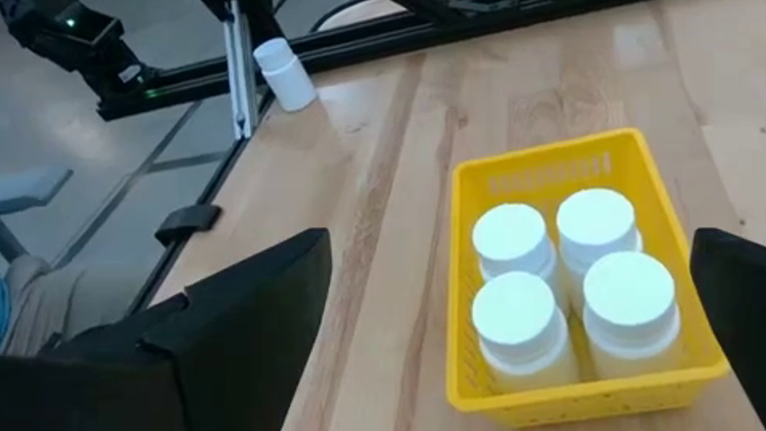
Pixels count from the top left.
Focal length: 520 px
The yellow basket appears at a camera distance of 12 inches.
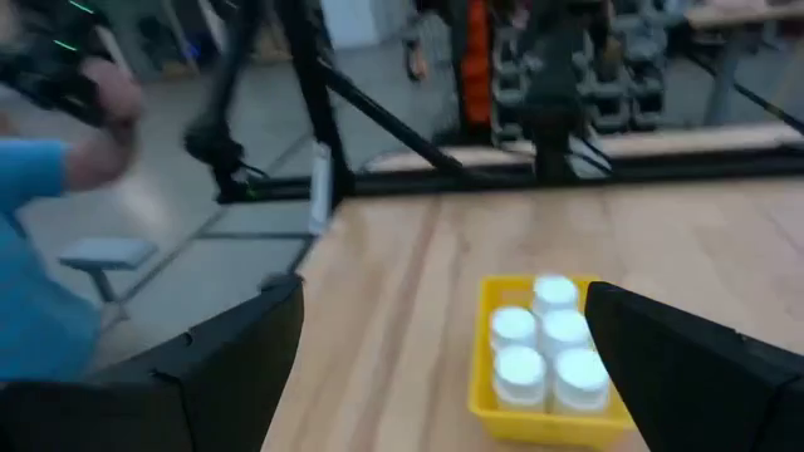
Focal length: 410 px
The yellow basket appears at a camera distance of 16 inches.
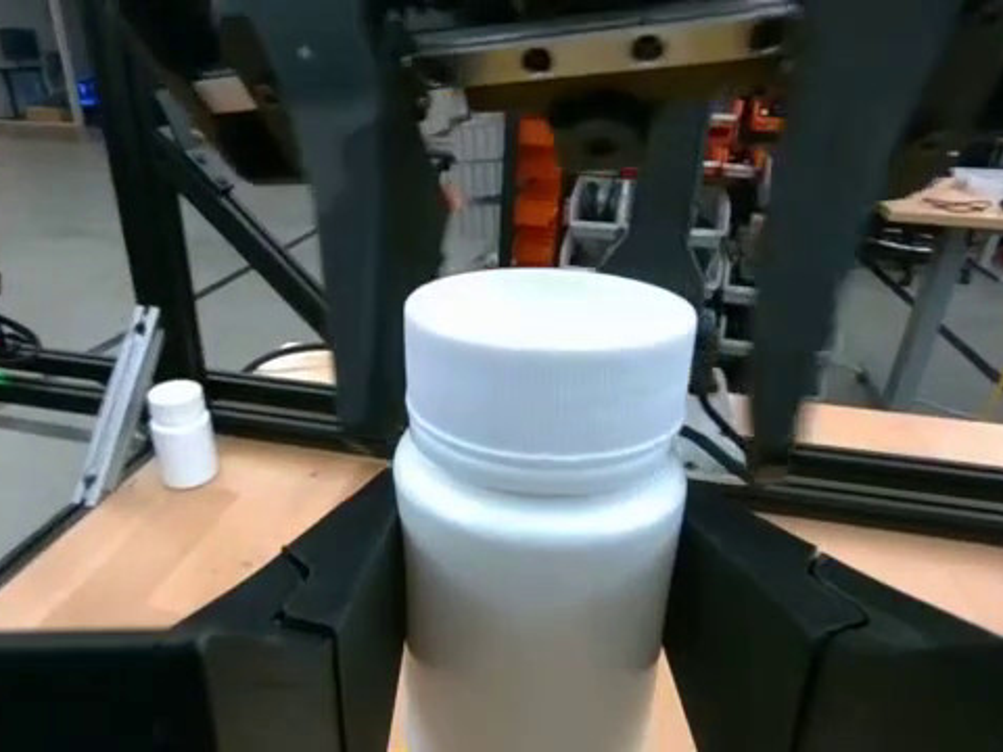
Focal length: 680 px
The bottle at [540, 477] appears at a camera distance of 3 inches.
